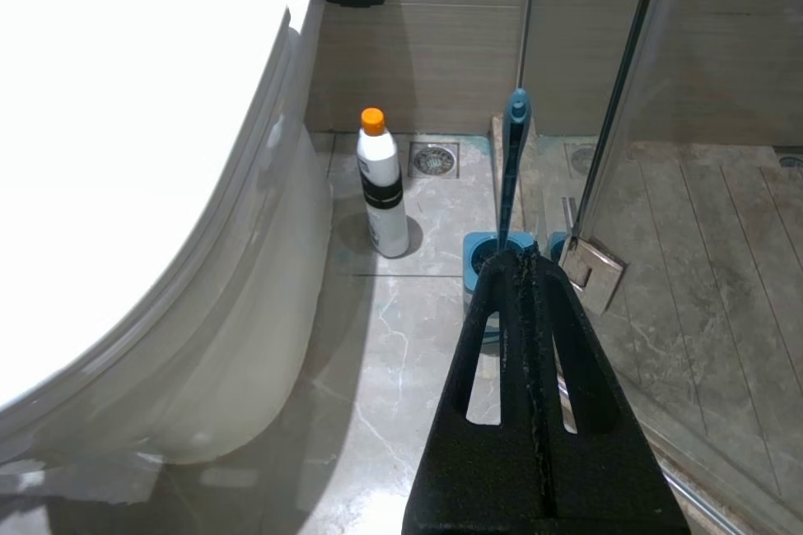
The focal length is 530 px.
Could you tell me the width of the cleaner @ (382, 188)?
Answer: Looks like 2.4 in.
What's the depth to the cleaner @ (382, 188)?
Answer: About 31.5 in.
